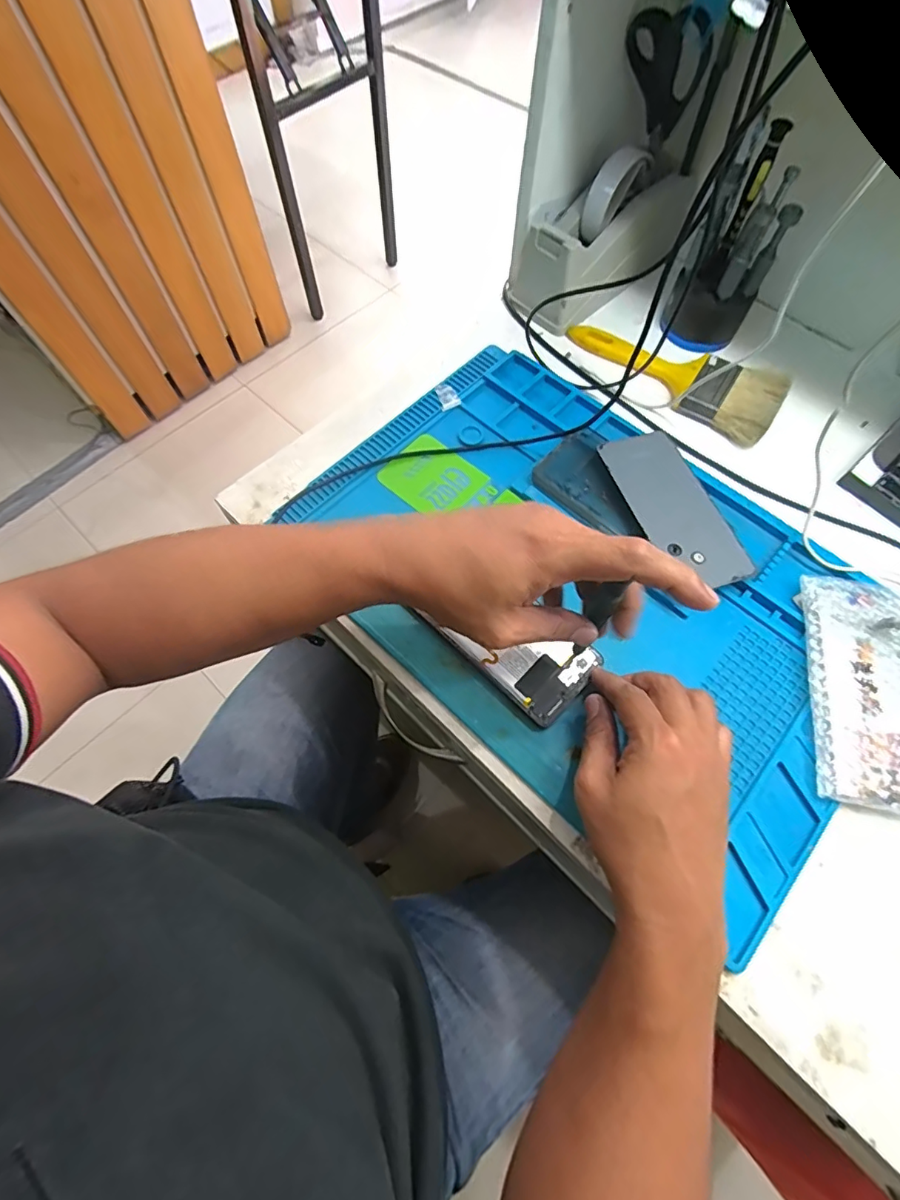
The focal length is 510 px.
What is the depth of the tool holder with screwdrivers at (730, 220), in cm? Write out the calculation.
Endpoints: (791, 121), (668, 341)
Physical span ≈ 24.1 cm
Apparent span = √((791 − 668)² + (341 − 121)²) = 252 px
Distance = focal length × physical span ÷ apparent span = 510 × 24.1 ÷ 252 = 48.8 cm
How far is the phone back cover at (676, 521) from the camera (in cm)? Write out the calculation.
Endpoints: (623, 439), (724, 586)
Physical span ≈ 15.3 cm
Apparent span = √((724 − 623)² + (586 − 439)²) = 178 px
Distance = focal length × physical span ÷ apparent span = 510 × 15.3 ÷ 178 = 43.8 cm
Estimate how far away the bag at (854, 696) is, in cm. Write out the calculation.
Endpoints: (848, 579), (848, 806)
Physical span ≈ 17.0 cm
Apparent span = 806 − 579 = 227 px
Distance = focal length × physical span ÷ apparent span = 510 × 17.0 ÷ 227 = 38.2 cm
